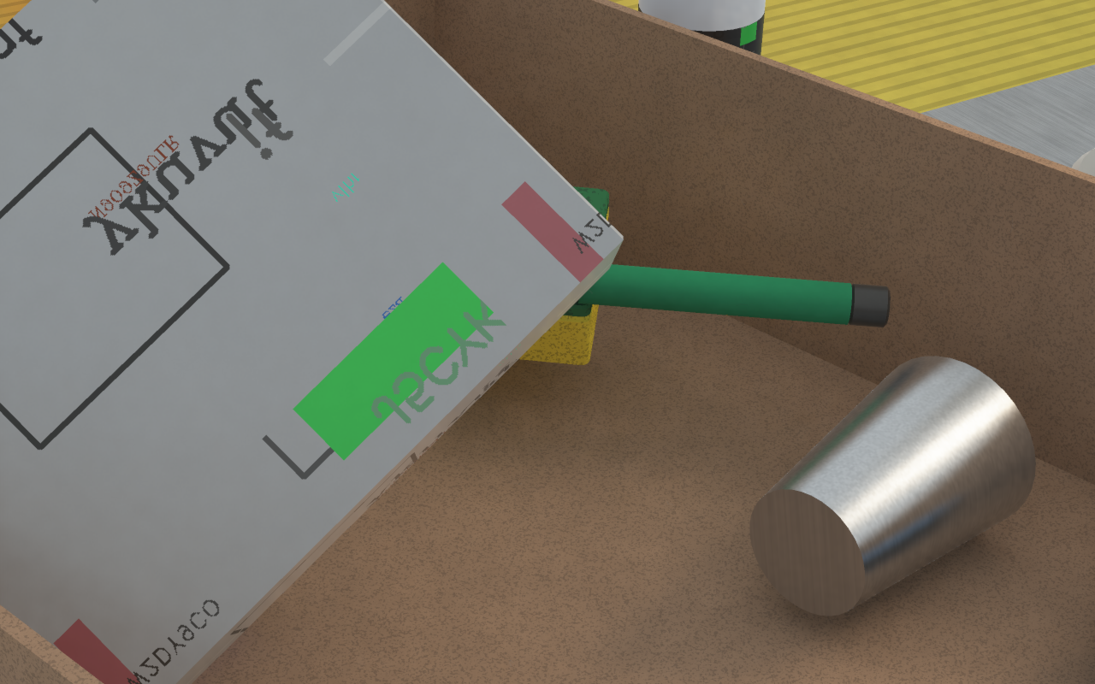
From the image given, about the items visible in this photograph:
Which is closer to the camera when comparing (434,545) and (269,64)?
(269,64)

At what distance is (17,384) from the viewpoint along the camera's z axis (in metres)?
0.558

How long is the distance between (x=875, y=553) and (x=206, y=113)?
0.815 feet

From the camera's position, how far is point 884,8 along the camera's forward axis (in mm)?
3455

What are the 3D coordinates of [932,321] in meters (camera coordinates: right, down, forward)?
(0.147, -0.008, 0.752)

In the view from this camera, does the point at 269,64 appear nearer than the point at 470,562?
Yes

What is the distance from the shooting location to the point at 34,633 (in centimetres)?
46.7

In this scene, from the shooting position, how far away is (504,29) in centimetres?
85.1

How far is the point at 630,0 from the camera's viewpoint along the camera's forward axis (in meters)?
3.455

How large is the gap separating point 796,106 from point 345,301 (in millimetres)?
258

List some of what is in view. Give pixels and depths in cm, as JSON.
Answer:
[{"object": "marker", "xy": [741, 296], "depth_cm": 70.7}]

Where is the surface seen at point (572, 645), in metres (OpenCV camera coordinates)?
(0.008, 0.099, 0.646)

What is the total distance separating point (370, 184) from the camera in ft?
1.867

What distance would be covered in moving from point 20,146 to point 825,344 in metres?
0.353

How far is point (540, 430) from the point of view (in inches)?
29.53

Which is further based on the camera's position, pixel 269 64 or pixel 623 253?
pixel 623 253

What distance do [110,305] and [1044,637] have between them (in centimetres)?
32.3

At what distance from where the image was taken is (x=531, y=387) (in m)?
0.775
